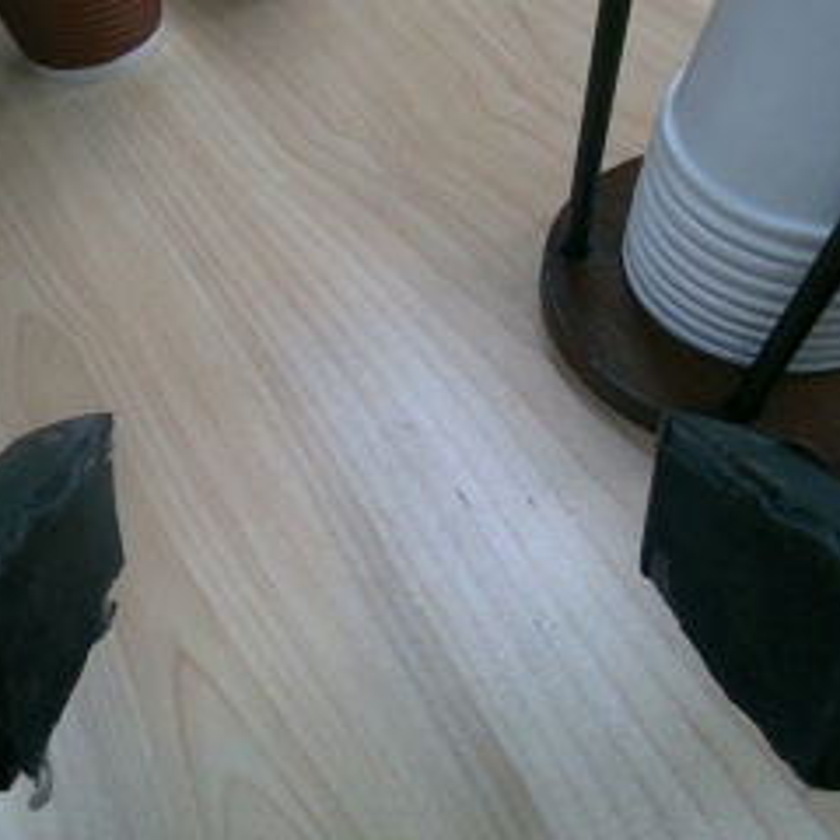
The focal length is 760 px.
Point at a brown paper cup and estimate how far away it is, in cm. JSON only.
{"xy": [82, 40], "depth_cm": 30.2}
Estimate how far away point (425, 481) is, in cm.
19.9
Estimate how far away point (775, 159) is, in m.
0.149
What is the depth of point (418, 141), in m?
0.270
